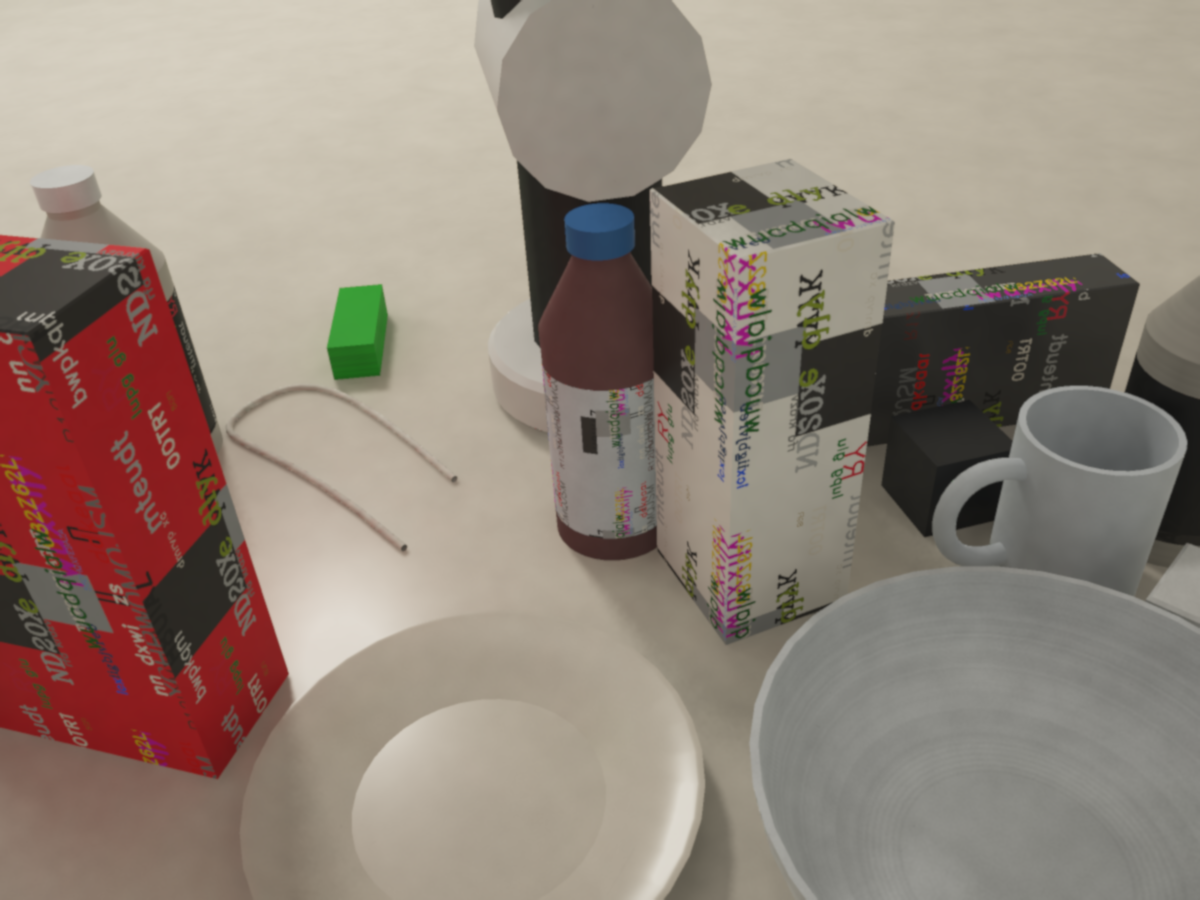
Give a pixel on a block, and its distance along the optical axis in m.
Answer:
[358,332], 0.683 m

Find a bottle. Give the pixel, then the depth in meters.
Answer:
(601,390), 0.471 meters

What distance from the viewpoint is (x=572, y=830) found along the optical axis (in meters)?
0.403

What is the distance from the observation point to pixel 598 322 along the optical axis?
1.503 feet

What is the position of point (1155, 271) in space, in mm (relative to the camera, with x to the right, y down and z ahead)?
(397, -128, 749)

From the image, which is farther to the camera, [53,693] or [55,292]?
[53,693]

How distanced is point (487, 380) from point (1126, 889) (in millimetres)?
446

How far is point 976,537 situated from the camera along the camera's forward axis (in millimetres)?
532

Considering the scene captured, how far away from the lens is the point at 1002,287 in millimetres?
567

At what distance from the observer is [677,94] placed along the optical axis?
1.683 feet

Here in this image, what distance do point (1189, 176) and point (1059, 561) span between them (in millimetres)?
580

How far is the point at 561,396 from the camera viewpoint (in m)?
0.482

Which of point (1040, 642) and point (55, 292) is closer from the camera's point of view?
point (55, 292)

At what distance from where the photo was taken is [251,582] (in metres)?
0.440

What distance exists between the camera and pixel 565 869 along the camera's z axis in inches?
15.37

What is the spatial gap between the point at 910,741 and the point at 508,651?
0.174 meters

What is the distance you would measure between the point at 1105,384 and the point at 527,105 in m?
0.363

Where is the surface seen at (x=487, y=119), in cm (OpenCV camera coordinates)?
(-11.6, -34.0, 107.9)

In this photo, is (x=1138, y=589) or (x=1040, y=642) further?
(x=1138, y=589)
